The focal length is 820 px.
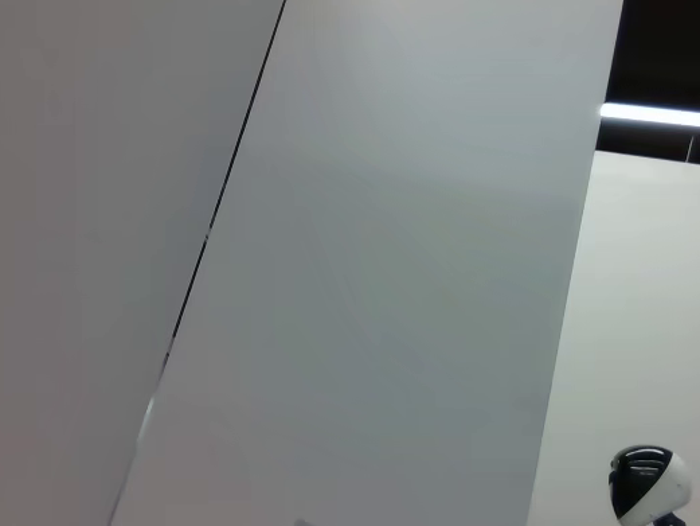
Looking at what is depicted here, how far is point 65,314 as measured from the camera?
28.24 inches

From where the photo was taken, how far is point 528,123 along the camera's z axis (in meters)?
0.933

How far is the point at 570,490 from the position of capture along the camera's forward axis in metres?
2.612

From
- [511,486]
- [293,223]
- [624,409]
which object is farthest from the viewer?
[624,409]

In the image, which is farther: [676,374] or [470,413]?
[676,374]

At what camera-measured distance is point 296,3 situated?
3.423 ft

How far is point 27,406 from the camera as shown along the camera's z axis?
0.689m

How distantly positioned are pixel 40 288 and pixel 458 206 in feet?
1.449

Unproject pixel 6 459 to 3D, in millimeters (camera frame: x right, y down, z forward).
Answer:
(-278, 160, 672)

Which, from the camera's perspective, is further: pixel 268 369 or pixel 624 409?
pixel 624 409

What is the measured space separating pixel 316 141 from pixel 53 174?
35.3cm

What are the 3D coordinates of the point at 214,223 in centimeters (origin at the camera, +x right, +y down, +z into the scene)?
(-15.4, -4.4, 93.8)

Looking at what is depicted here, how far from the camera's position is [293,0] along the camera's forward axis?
3.429 ft

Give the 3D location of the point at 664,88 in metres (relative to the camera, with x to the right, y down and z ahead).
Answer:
(1.347, -0.749, 3.526)

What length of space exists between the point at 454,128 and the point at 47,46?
1.502ft

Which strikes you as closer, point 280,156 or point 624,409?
point 280,156

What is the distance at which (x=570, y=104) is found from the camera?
934 millimetres

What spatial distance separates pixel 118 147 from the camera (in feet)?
2.493

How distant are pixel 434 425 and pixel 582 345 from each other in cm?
226.4

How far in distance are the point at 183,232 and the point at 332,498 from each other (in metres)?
0.322

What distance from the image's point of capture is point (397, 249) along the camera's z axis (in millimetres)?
893

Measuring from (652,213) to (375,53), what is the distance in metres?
2.402

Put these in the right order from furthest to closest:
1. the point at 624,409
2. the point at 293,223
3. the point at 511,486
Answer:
the point at 624,409 → the point at 293,223 → the point at 511,486
